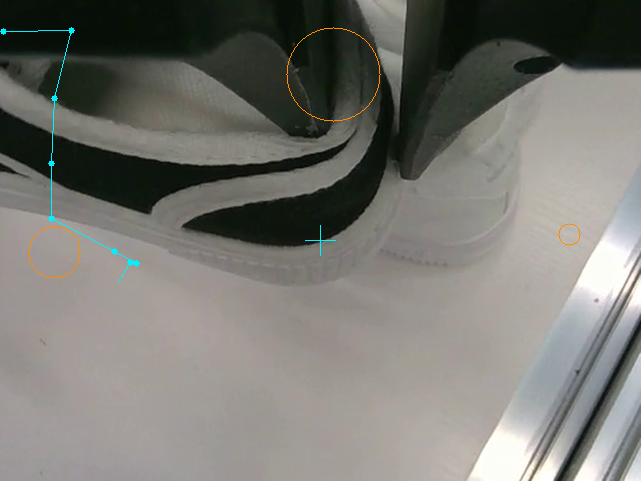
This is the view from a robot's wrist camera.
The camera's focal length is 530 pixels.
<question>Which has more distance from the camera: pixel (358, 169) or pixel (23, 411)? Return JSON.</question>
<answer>{"estimate": "pixel (23, 411)"}</answer>
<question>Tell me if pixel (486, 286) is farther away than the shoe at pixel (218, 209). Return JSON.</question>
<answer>{"estimate": true}</answer>
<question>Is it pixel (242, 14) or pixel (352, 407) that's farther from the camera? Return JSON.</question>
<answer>{"estimate": "pixel (352, 407)"}</answer>
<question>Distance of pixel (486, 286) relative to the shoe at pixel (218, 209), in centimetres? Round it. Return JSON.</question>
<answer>{"estimate_cm": 20}</answer>
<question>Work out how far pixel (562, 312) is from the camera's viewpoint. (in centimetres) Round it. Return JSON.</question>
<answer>{"estimate_cm": 27}</answer>
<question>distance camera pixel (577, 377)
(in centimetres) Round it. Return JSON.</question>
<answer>{"estimate_cm": 26}</answer>
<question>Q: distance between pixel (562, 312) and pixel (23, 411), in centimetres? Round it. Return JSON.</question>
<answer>{"estimate_cm": 34}</answer>
